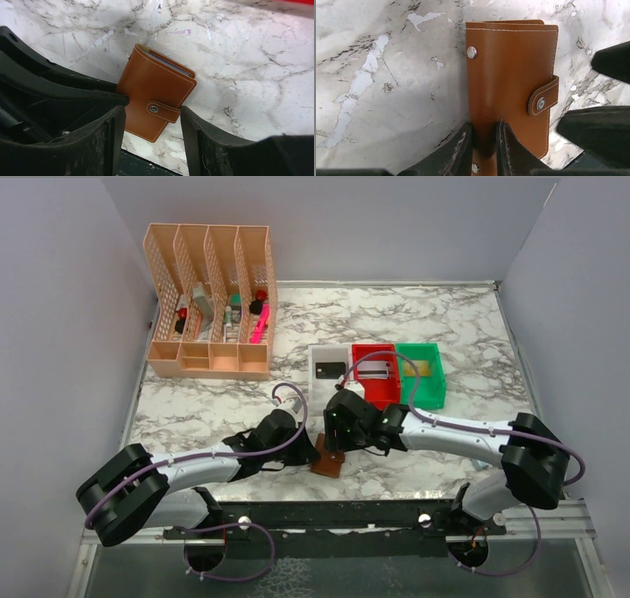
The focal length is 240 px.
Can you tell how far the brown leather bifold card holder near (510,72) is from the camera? 0.140 m.
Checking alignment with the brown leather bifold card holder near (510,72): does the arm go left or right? Right.
